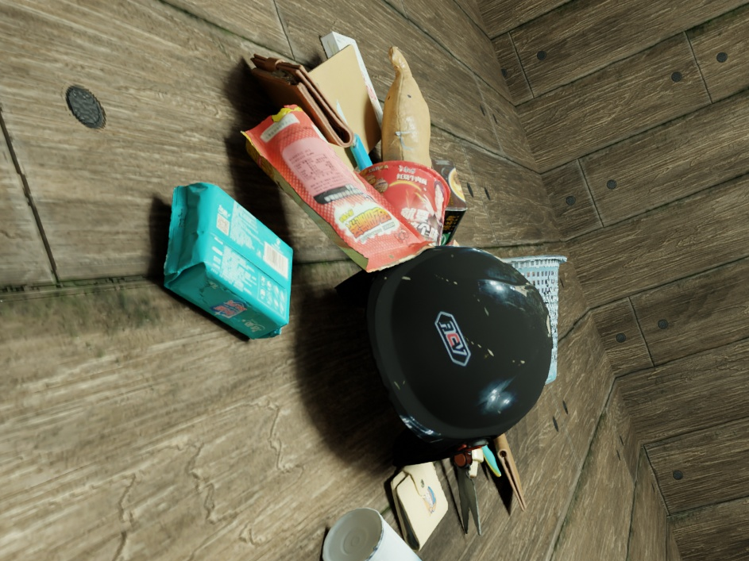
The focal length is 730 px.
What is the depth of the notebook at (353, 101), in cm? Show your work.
Edge pixels: (319, 64), (378, 143)
Real size ~ 13.6 cm
Size in the image = sqrt((378 - 319)**2 + (143 - 64)**2) = 99 px
Depth = focal length * real size / size in the image = 730 * 13.6 / 99 = 100.3 cm
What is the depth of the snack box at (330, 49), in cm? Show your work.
Edge pixels: (320, 37), (382, 117)
Real size ~ 16.0 cm
Size in the image = sqrt((382 - 320)**2 + (117 - 37)**2) = 101 px
Depth = focal length * real size / size in the image = 730 * 16.0 / 101 = 115.6 cm
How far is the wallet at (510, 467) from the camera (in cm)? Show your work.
Edge pixels: (498, 436), (523, 509)
Real size ~ 12.6 cm
Size in the image = sqrt((523 - 498)**2 + (509 - 436)**2) = 77 px
Depth = focal length * real size / size in the image = 730 * 12.6 / 77 = 119.5 cm
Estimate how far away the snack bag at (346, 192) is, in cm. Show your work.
Edge pixels: (263, 120), (400, 263)
Real size ~ 20.6 cm
Size in the image = sqrt((400 - 263)**2 + (263 - 120)**2) = 198 px
Depth = focal length * real size / size in the image = 730 * 20.6 / 198 = 75.9 cm
